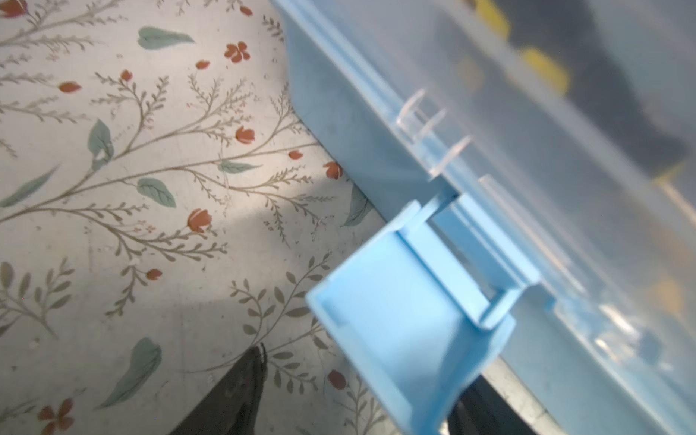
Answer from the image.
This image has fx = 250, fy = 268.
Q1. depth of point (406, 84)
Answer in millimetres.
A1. 79

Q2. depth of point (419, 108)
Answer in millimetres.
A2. 79

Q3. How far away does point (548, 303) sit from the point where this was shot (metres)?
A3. 0.078

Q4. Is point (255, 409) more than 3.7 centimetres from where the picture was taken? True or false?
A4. true

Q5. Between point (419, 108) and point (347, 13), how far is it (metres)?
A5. 0.039

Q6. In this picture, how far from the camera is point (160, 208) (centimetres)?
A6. 13.2

